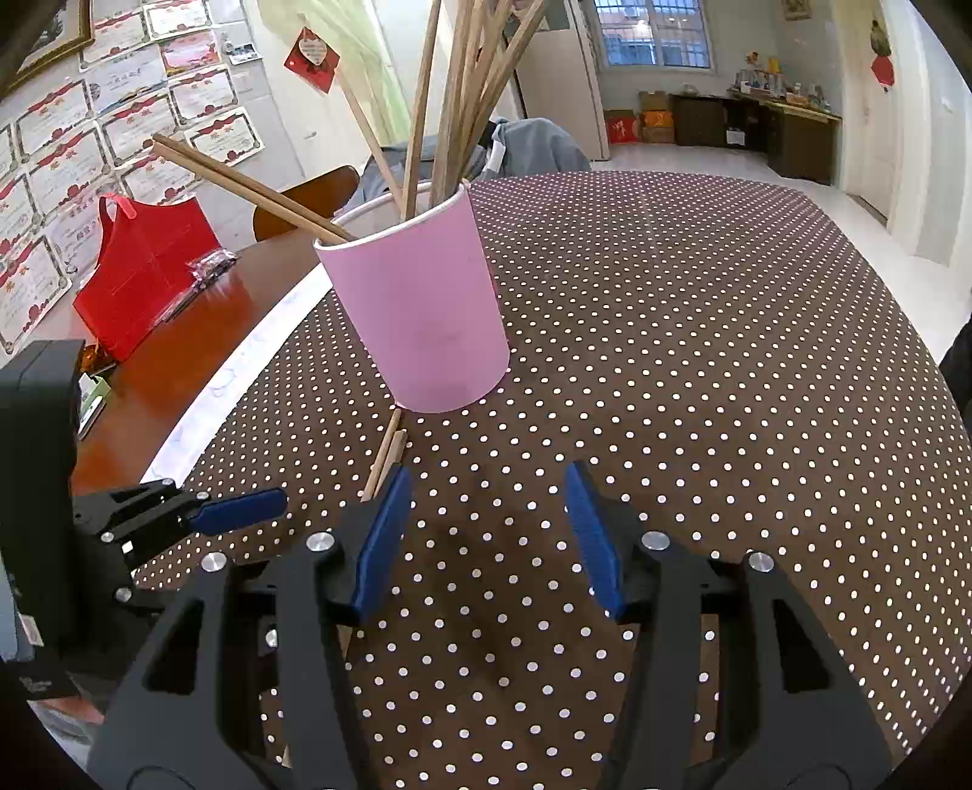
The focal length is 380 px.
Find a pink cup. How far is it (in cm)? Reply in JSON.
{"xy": [413, 286], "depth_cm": 15.7}
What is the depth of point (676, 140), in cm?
278.7
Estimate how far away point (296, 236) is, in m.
0.62
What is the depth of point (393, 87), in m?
1.62
